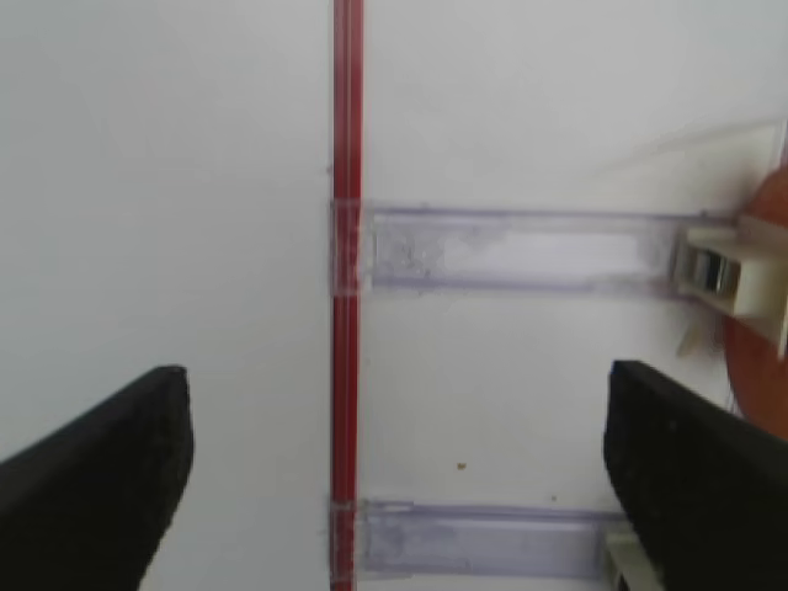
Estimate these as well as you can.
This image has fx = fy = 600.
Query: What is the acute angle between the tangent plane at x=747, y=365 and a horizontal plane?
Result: 86°
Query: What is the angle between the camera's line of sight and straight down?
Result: 19°
